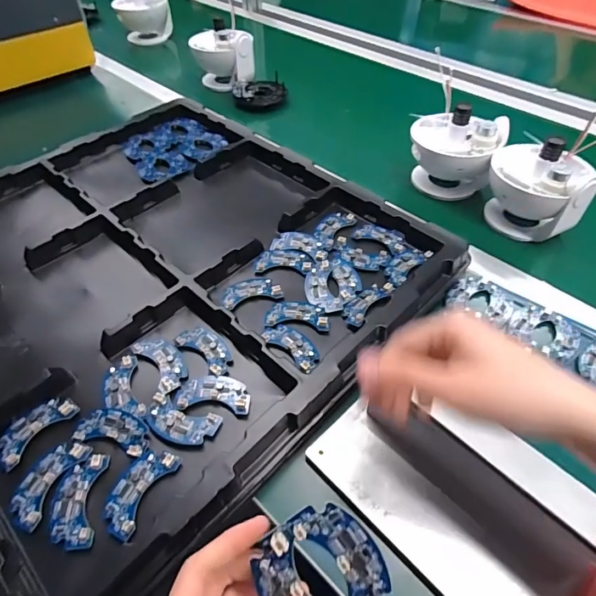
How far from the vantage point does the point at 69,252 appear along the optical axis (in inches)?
19.25

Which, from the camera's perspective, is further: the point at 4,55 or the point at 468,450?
the point at 4,55

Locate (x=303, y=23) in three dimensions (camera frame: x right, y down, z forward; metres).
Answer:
(0.013, -0.696, 1.077)

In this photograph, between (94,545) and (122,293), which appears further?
(122,293)

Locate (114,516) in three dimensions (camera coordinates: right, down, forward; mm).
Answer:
(-133, 158, 308)

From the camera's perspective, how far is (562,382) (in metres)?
0.229

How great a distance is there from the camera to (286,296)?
44.8 centimetres

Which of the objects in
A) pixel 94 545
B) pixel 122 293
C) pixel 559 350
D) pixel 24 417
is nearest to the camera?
pixel 94 545

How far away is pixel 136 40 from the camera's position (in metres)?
1.037

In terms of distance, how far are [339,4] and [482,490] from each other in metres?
1.713

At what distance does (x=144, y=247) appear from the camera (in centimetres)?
46.6

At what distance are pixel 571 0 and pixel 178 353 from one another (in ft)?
4.847

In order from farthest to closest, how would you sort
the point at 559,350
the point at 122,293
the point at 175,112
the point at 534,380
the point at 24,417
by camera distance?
the point at 175,112 > the point at 122,293 > the point at 559,350 > the point at 24,417 > the point at 534,380

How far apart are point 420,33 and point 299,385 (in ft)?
4.888

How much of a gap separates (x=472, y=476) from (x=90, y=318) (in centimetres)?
38.8

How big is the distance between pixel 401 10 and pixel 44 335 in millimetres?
1497

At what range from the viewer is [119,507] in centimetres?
31.2

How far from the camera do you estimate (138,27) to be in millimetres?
1014

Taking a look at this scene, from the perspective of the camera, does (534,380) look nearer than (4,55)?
Yes

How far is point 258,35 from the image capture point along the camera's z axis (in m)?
1.212

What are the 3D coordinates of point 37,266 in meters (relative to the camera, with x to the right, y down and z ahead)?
(-0.292, -0.035, 0.476)

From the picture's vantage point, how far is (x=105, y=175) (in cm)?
61.0

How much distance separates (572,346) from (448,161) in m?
0.275
